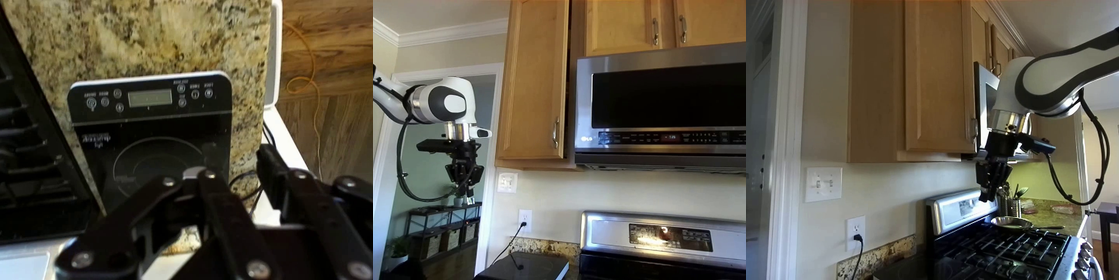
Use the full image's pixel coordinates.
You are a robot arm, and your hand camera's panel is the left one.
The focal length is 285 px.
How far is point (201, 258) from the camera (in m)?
0.08
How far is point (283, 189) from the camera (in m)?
0.14
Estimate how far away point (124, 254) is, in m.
0.08
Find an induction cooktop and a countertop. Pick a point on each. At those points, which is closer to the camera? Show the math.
Induction cooktop: at (156, 136), depth ≈ 54.2 cm
Countertop: at (156, 38), depth ≈ 48.8 cm
Depths: 48.8 < 54.2
Answer: countertop
